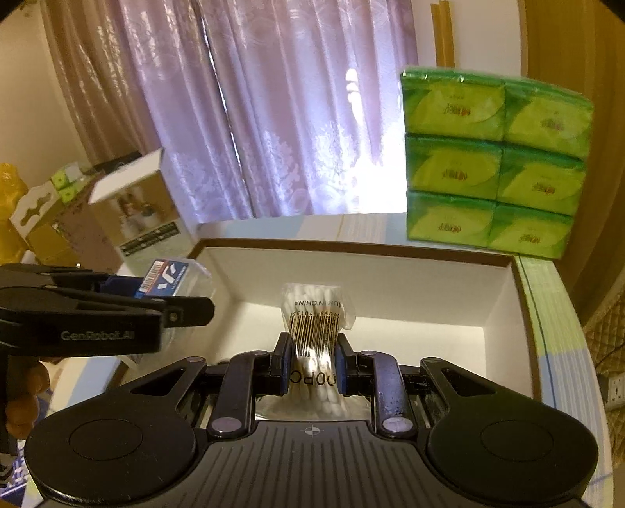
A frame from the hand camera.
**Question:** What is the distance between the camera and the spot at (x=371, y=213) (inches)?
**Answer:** 19.7 inches

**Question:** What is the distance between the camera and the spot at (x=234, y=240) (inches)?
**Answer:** 12.6 inches

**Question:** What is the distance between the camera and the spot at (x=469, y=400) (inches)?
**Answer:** 2.4 inches

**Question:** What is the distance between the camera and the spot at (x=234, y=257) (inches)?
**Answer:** 13.2 inches

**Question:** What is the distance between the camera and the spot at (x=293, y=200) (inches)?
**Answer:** 57.4 inches

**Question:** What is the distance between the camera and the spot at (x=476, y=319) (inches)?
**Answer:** 11.7 inches

